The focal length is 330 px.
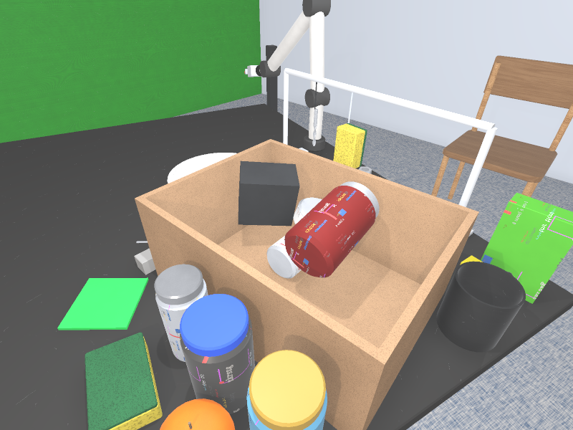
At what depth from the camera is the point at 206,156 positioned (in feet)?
3.13

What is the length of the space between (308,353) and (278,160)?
41.3cm

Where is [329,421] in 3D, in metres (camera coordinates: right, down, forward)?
(0.051, 0.248, 0.395)

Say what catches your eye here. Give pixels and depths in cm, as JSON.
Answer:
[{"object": "jar", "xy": [218, 350], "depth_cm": 32.5}, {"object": "sponge", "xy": [349, 145], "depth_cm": 71.9}, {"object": "mug", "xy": [475, 315], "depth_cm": 44.2}]

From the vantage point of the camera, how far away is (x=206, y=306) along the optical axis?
36.4 cm

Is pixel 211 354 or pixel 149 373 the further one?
pixel 149 373

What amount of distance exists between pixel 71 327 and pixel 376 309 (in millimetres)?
470

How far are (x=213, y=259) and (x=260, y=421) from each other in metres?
0.19

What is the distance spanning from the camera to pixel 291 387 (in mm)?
280

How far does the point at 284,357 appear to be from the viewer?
0.990 feet

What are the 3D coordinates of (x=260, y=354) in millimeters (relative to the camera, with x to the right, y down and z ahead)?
(-35, 186, 440)

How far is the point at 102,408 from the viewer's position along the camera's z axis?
375mm

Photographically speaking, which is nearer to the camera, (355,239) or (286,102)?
(355,239)

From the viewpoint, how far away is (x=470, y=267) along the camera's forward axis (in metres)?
0.49

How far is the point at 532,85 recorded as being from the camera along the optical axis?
1621mm

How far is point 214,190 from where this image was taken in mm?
591

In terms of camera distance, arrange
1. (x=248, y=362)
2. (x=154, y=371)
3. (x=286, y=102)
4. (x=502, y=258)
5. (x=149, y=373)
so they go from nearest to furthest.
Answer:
(x=248, y=362) < (x=149, y=373) < (x=154, y=371) < (x=502, y=258) < (x=286, y=102)

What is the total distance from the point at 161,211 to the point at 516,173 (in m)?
1.59
